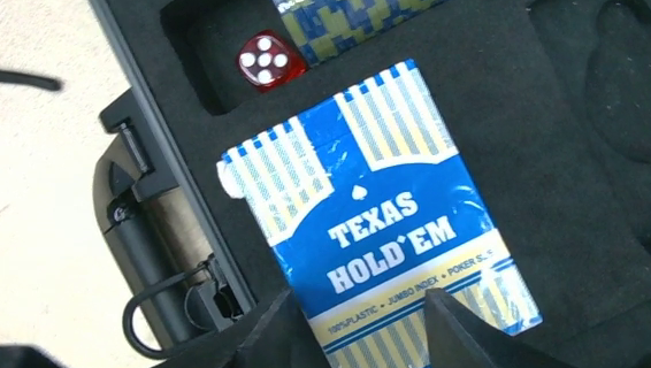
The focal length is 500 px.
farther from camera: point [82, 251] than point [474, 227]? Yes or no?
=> Yes
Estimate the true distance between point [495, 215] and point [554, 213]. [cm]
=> Approximately 1.9 cm
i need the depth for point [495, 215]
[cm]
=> Approximately 15.4 cm
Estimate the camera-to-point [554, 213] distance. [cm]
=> Approximately 15.2 cm
